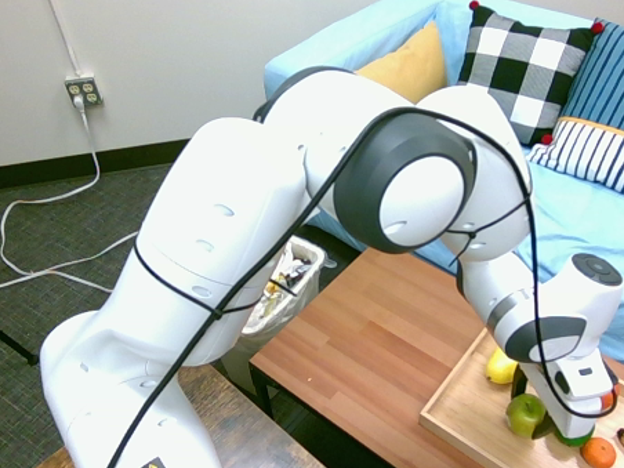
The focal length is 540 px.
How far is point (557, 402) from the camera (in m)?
0.802
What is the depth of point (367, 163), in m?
0.367
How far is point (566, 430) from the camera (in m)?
0.783
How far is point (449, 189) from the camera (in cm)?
37.7
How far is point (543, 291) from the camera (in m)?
0.691
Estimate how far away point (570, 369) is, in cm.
75.0
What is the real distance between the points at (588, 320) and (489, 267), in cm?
14.0
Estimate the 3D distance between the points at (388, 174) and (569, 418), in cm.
57.7
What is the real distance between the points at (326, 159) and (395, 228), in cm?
7.5
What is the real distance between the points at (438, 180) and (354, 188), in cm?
5.7
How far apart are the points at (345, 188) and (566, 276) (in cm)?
42.9
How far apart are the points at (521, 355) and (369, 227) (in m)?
0.405
